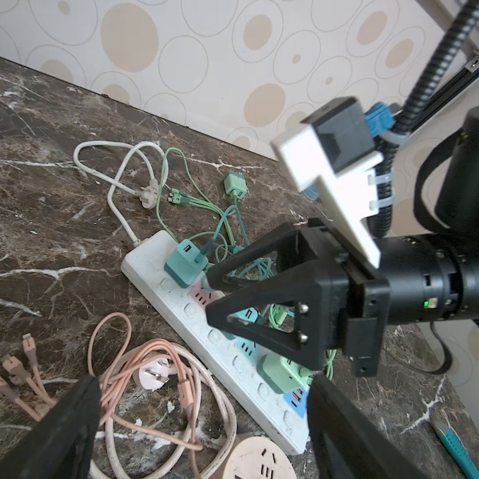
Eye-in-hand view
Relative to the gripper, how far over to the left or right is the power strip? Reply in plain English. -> To line the gripper up with the power strip, it needs to move 3.4 cm right.
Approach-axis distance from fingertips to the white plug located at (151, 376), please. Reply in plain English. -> To be level with the white plug located at (151, 376), the gripper must still advance 13.0 cm.
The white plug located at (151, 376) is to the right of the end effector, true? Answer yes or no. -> No.
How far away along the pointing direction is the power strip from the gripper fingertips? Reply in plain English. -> The forward distance from the fingertips along the gripper's axis to the power strip is 16.9 cm.
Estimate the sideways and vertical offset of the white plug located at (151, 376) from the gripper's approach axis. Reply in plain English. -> The sideways and vertical offset from the gripper's axis to the white plug located at (151, 376) is 5.1 cm left and 15.8 cm down.
